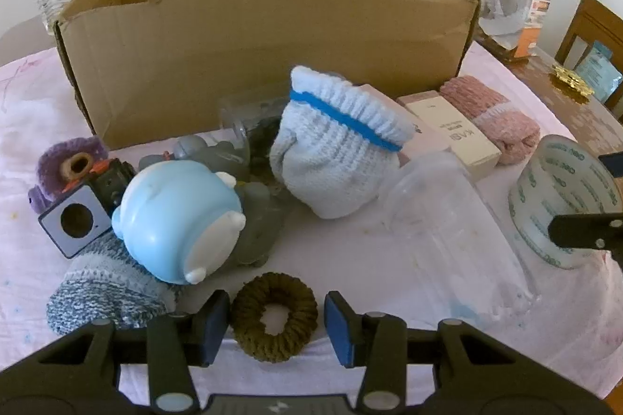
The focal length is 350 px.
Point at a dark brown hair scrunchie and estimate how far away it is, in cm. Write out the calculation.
Location: (270, 288)
Opposite edges: (244, 351), (302, 282)
Size in the image = sqrt((302 - 244)**2 + (351 - 282)**2) = 90 px
Actual size ~ 3.9 cm
Depth = focal length * actual size / size in the image = 350 * 3.9 / 90 = 15.2 cm
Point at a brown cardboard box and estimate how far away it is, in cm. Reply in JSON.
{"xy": [168, 33], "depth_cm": 17.6}
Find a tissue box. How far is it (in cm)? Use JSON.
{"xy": [479, 154], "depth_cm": 20.3}
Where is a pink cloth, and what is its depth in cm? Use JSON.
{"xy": [508, 127], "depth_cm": 21.0}
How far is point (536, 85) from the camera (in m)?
0.330
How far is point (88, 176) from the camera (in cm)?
15.9
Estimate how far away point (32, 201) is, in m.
0.186
